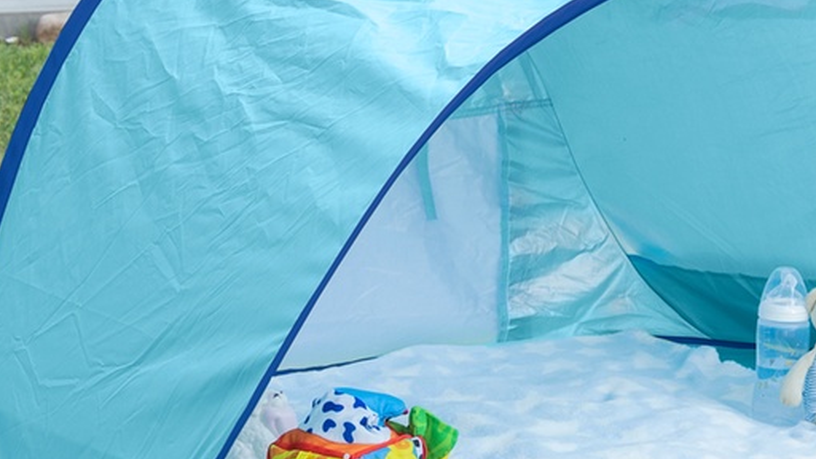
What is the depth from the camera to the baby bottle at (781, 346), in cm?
301.2
